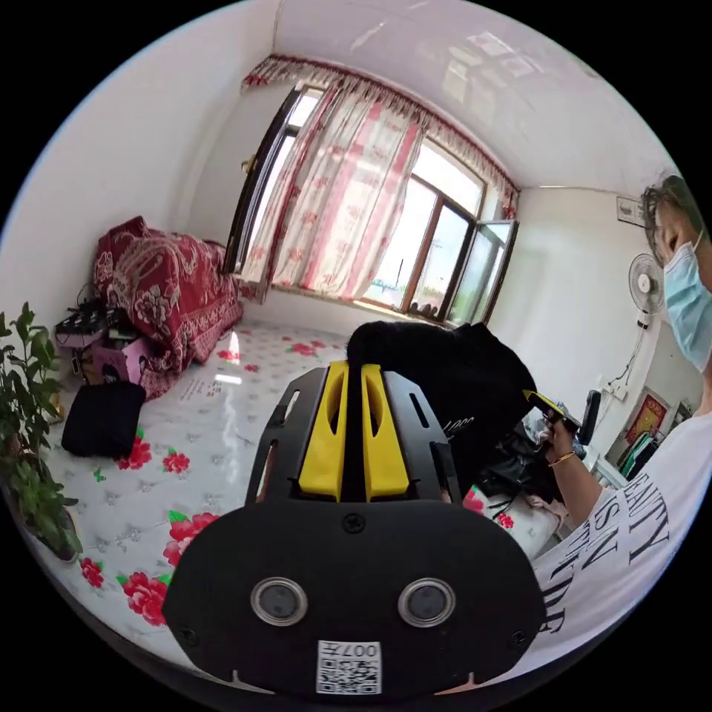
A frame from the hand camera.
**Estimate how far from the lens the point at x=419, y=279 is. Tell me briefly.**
It's about 2.29 metres away.

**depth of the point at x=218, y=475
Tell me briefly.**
Its depth is about 0.46 metres.

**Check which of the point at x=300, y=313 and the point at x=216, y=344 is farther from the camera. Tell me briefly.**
I'd go with the point at x=300, y=313.

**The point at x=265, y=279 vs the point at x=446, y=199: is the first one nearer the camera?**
Yes

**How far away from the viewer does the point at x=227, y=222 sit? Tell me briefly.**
1.24 metres or so.

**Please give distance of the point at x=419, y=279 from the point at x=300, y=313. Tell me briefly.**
About 1.46 metres apart.

